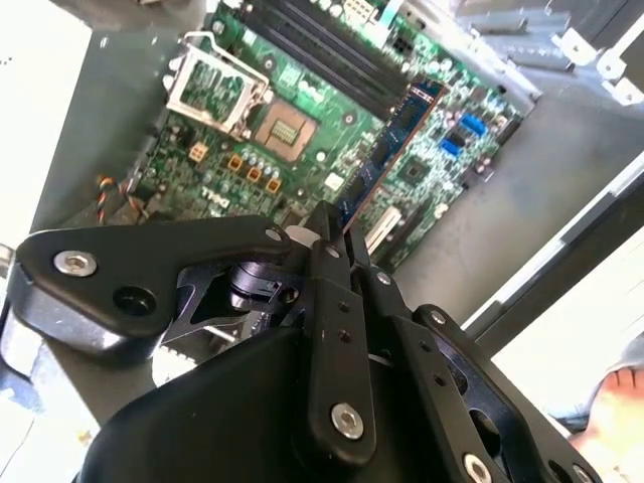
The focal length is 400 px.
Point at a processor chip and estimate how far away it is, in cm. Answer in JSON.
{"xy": [287, 130], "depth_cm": 32.6}
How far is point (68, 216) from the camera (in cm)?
25.8
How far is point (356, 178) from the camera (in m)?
0.154
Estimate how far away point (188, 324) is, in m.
0.092
